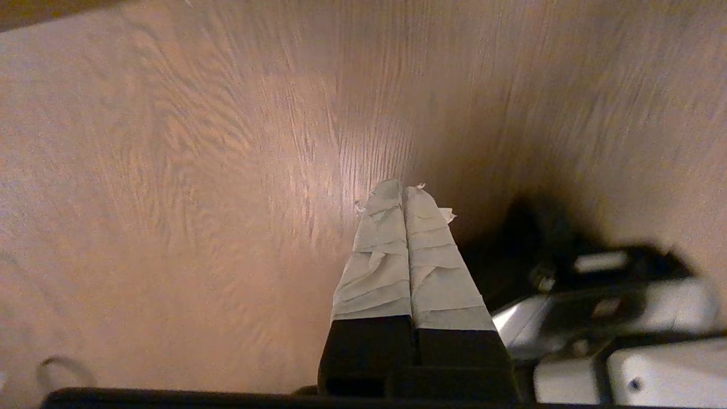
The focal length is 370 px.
The spot at (688, 245) has a depth from the camera of 30.6 in.
From where the picture was taken, the spot at (490, 42) is about 20.3 in away.
The z-distance from the camera to the spot at (362, 103) is 21.5 in.
Measured from the camera, the spot at (47, 150) is 21.1 in away.
The spot at (293, 374) is at a depth of 36.2 in.
The distance between the camera and the spot at (487, 23) comes out to 19.7 in.
